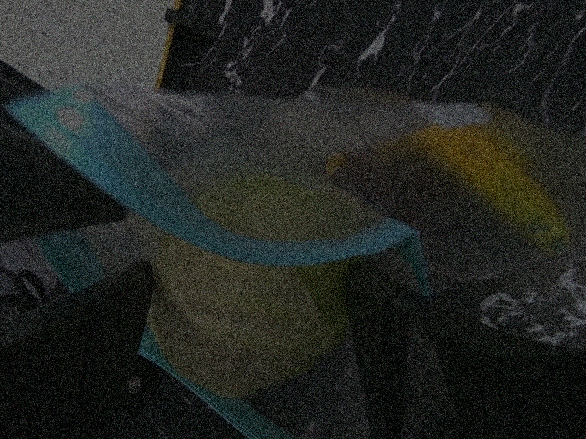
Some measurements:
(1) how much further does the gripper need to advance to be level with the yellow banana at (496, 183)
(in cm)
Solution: around 11.7cm
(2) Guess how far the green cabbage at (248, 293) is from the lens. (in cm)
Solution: around 12.9cm
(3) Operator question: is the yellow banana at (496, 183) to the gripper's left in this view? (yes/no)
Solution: no
